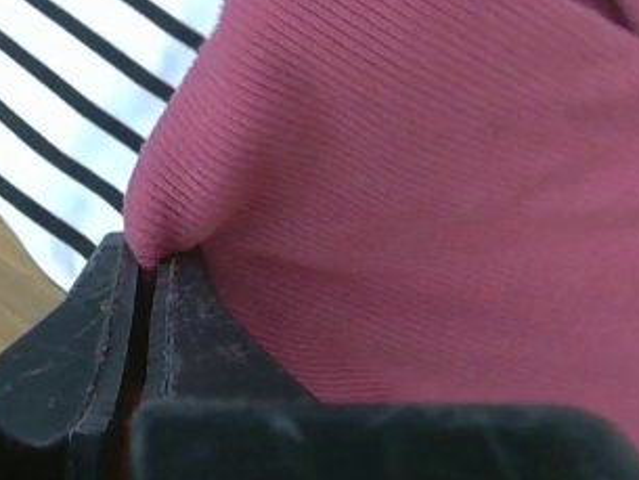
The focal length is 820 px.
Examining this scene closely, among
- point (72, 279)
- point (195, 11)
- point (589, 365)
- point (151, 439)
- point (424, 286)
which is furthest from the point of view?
point (72, 279)

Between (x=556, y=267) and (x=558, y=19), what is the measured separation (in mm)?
55

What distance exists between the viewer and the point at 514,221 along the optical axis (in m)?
0.152

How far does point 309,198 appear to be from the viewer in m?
0.128

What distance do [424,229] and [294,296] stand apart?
2.5 centimetres

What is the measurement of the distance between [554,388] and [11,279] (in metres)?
0.199

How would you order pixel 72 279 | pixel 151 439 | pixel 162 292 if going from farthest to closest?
1. pixel 72 279
2. pixel 162 292
3. pixel 151 439

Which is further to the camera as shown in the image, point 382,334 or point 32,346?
point 382,334

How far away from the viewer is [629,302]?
0.178 metres

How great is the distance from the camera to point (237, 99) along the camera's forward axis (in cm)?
11.2

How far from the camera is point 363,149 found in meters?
0.124

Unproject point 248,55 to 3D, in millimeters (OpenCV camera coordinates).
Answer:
(-10, -26, 112)

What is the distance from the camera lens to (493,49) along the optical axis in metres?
0.122

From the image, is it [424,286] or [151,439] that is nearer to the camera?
[151,439]

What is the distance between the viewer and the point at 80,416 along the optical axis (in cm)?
7.1

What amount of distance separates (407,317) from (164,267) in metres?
0.053

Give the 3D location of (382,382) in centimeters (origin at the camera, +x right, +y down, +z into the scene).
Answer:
(1.1, 2.7, 16.3)

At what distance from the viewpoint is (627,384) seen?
0.615 feet

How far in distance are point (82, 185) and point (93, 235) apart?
0.69 inches

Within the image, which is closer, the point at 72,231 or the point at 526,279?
the point at 526,279

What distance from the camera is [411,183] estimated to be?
5.22 inches

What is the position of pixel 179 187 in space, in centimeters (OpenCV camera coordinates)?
(-2.0, -0.7, 11.4)

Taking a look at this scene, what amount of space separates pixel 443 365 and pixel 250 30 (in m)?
0.083
